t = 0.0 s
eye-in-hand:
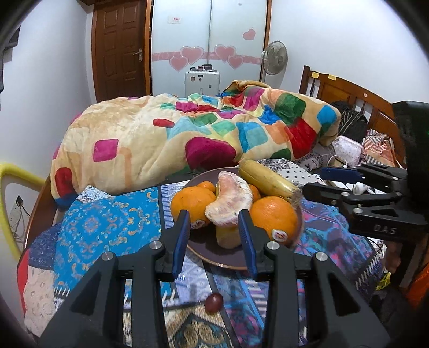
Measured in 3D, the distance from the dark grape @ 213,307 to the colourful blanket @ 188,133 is 424 mm.
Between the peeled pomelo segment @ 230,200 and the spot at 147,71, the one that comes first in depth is the peeled pomelo segment @ 230,200.
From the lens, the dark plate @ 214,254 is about 184 mm away.
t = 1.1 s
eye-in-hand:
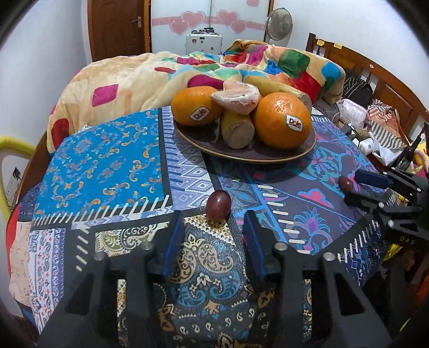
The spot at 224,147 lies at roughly 178 mm from the camera.
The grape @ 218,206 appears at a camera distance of 124 mm.
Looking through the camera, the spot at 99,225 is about 119 mm away.
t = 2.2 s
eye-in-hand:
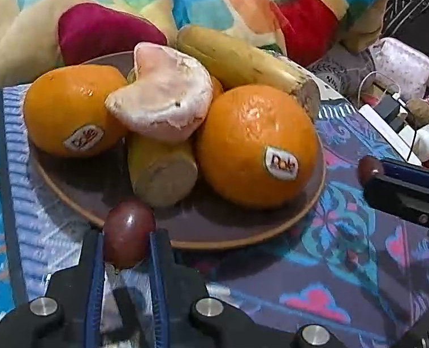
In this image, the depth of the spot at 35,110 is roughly 159 mm.
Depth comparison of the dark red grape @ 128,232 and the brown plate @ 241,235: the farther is the brown plate.
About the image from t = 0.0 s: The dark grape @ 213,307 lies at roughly 131 mm from the camera.
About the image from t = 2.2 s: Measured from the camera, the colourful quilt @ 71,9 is 373 mm away.
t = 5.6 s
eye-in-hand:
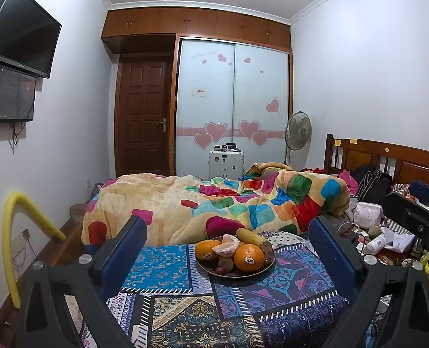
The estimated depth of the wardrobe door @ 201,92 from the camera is 2195 mm.
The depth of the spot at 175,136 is 2260 mm.
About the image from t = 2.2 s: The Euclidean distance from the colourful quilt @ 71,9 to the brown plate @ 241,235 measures 363 mm.
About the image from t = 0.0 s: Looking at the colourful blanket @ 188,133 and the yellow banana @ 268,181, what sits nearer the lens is the yellow banana.
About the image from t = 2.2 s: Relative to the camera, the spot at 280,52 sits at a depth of 592 mm.
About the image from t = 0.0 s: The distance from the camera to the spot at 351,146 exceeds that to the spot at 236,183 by 474 mm.
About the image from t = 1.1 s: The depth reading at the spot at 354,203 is 132 mm.
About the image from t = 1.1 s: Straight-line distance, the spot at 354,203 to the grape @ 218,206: 151 mm.
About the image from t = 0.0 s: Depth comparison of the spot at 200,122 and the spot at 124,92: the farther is the spot at 124,92.
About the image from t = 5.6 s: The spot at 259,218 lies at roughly 819 mm from the camera.
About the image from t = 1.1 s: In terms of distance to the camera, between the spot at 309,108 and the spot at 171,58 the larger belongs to the spot at 171,58.
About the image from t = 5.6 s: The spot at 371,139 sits 1203 mm from the camera.
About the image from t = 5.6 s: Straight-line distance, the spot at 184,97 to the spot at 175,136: 487 mm.
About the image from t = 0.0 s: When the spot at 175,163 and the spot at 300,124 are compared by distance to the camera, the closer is the spot at 175,163.
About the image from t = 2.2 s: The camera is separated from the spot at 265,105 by 171 mm.
